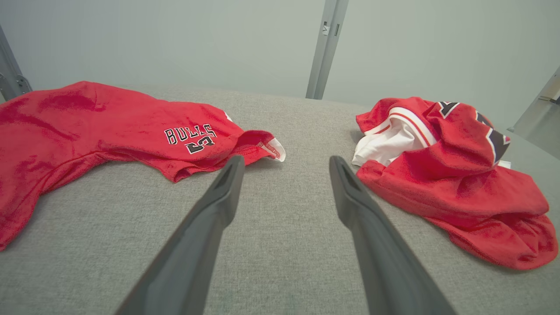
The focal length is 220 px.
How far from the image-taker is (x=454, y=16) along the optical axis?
2.137 feet

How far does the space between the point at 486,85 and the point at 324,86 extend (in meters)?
0.66

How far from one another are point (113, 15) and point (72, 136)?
54.0 cm

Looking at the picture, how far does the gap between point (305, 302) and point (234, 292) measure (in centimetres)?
5.3

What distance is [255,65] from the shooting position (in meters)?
0.70

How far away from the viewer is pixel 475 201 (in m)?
0.21

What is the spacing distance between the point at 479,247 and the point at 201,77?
0.74 meters

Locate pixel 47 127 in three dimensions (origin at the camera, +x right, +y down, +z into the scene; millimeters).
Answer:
(-231, -26, 202)

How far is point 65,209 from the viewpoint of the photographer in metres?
0.18

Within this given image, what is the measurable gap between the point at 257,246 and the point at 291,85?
67.0 centimetres

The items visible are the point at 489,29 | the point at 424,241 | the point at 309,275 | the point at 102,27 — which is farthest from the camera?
the point at 489,29

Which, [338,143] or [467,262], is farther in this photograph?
[338,143]

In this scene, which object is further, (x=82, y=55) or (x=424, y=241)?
(x=82, y=55)

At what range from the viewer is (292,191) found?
0.23 metres

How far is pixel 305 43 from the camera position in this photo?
2.220ft

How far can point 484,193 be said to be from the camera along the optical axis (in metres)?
0.21

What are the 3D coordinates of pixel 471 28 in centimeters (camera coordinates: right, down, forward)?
(64.0, -41.6, 67.7)

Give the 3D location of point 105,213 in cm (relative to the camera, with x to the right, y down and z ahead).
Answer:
(-15.1, 5.3, 18.2)

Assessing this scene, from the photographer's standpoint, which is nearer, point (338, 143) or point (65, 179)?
point (65, 179)

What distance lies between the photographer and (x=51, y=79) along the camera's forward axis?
611mm

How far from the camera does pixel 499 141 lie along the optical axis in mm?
204

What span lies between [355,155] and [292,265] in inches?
6.53

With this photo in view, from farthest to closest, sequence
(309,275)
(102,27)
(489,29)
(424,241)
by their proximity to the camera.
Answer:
1. (489,29)
2. (102,27)
3. (424,241)
4. (309,275)
